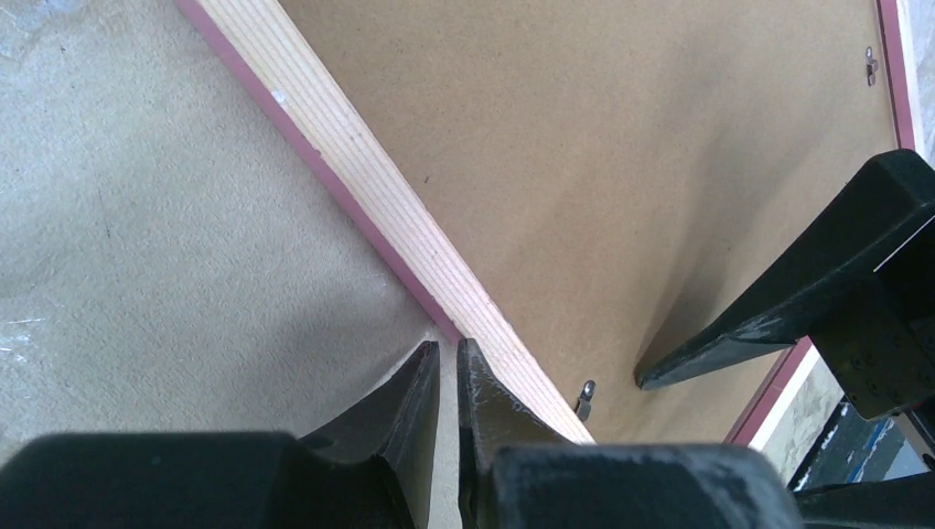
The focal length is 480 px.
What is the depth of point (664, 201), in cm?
21.3
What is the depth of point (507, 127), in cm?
16.7
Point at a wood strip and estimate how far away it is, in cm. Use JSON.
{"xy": [255, 38], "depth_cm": 11.5}
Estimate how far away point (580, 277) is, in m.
0.193
